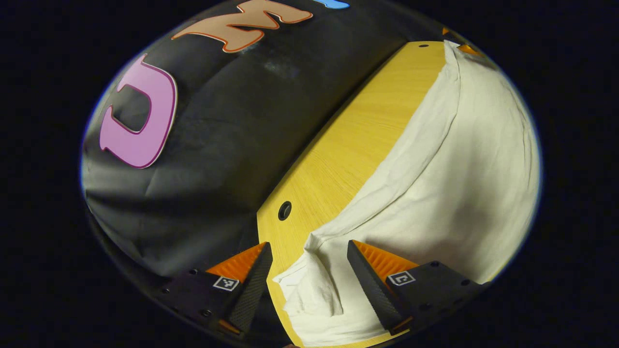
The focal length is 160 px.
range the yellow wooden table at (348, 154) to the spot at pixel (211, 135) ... 13 inches
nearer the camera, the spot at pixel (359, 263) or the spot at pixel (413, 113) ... the spot at pixel (359, 263)
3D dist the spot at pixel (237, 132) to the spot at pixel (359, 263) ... 15 inches
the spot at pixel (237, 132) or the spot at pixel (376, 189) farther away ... the spot at pixel (237, 132)
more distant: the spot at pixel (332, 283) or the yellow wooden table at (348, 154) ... the yellow wooden table at (348, 154)
